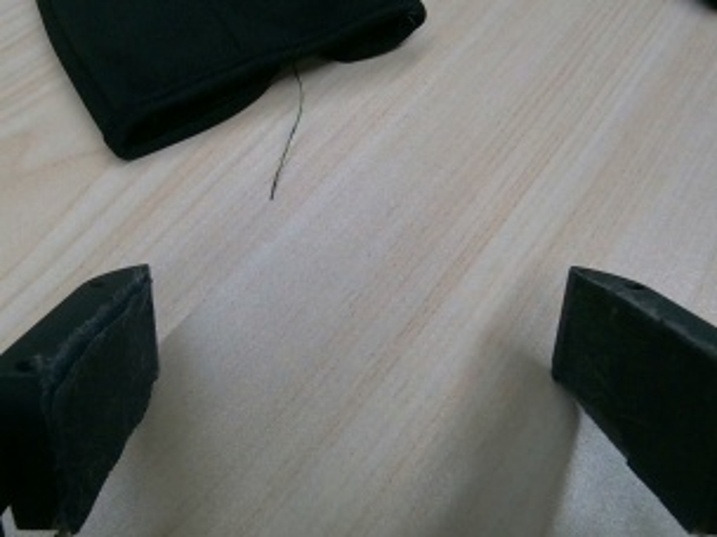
the surface at (395, 507) range from camera (inches)	3.7
camera proximity the surface at (515, 144) vs the surface at (621, 422)	surface at (621, 422)
range delta the surface at (668, 34) minus the surface at (430, 429) (inches)	2.3
measured depth of the surface at (546, 356) (inches)	4.4
